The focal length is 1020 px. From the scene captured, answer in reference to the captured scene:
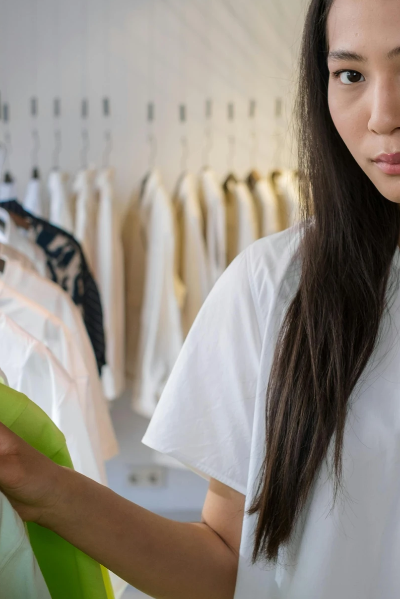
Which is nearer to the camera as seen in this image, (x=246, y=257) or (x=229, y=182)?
(x=246, y=257)

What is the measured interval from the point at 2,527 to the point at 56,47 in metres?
2.92

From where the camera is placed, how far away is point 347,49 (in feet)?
3.05

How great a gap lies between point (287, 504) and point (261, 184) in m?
2.16

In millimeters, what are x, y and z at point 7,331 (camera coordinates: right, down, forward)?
(-296, 50, 1592)

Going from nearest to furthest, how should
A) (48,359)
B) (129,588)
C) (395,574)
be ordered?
(395,574) → (48,359) → (129,588)

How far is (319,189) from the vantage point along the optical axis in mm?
1066

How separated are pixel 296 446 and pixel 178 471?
251cm

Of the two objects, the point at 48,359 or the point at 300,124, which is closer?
the point at 300,124

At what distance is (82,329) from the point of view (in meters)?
2.09

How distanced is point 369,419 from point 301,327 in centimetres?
11

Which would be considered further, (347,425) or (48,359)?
(48,359)

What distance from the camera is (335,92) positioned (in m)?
0.96

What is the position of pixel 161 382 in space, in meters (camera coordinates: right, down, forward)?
(-0.11, 0.24, 2.98)

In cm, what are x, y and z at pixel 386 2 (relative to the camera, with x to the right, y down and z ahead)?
(17, -27, 91)

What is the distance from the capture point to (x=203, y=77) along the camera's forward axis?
3449 millimetres

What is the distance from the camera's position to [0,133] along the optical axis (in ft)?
11.2

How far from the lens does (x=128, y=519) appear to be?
3.09ft

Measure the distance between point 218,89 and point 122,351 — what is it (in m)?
1.02

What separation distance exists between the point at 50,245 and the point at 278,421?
1540mm

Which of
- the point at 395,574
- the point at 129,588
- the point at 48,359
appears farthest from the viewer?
the point at 129,588

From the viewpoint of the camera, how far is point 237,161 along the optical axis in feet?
11.5

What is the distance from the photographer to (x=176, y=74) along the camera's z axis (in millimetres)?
3443
